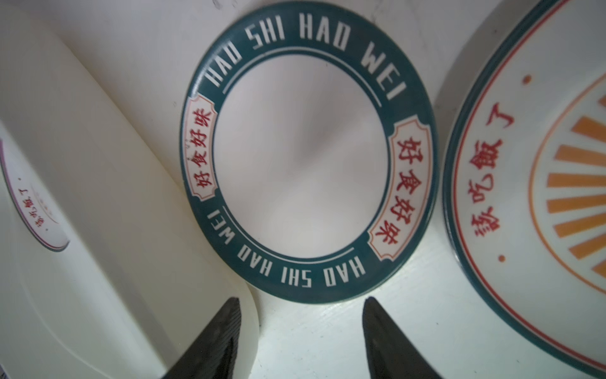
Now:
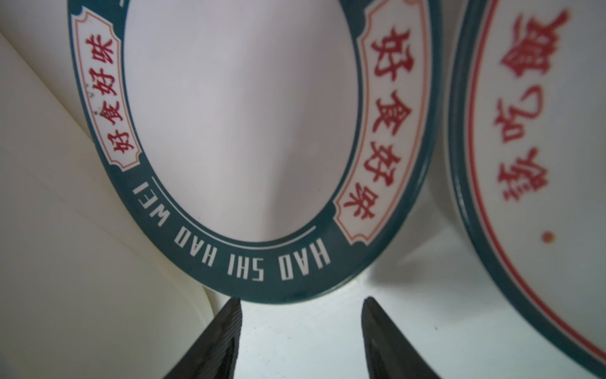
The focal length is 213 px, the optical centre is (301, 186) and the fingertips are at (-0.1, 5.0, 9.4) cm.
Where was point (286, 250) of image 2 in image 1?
[329, 264]
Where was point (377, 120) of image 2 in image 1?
[400, 184]
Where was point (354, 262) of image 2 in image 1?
[383, 273]
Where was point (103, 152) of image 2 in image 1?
[188, 186]
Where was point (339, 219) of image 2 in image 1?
[372, 243]
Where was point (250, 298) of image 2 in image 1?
[300, 300]
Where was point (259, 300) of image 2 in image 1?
[308, 301]
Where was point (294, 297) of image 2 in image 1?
[336, 298]
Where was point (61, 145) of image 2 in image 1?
[152, 177]
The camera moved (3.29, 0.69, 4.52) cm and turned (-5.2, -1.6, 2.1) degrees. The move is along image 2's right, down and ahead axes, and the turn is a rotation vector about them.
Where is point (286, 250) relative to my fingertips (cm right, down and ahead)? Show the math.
Same point in image 1: (329, 264)
Lens distortion: small
With the camera's turn undone = (329, 264) rotated by (5.2, 1.6, -2.1) degrees = (337, 242)
Parallax in x = 337 − 286 = 51 px
Pixels from centre = 337 − 301 = 36 px
Depth = (focal length × move right − pixels from centre × move ahead) ÷ parallax = (213 × 3.29 − 36 × 4.52) ÷ 51 = (700.77 − 162.72) ÷ 51 = 538.05 ÷ 51 = 10.5 cm
Right of the camera ≈ -0.8 cm
Down from the camera ≈ 3.0 cm
From the fingertips = (right, down, depth) − fingertips = (-0.8, 3.0, 10.5) − (-0.1, 5.0, 9.4) = (-0.7, -2.0, 1.1) cm
Would closing now pinch that exact spot? no
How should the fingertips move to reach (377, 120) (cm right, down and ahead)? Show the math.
Same point in image 1: (400, 184)
Lens distortion: small, but non-square pixels can throw off triangulation
Estimated depth ≈ 7.5 cm
Right of the camera = (x − centre x) × depth ÷ focal length = (377 − 301) × 7.5 ÷ 213 = 2.7 cm
Down from the camera = (y − centre y) × depth ÷ focal length = (120 − 186) × 7.5 ÷ 213 = -2.3 cm
From the fingertips = (right, down, depth) − fingertips = (2.7, -2.3, 7.5) − (-0.1, 5.0, 9.4) = (2.8, -7.3, -1.9) cm
Would closing now pinch that exact spot? no
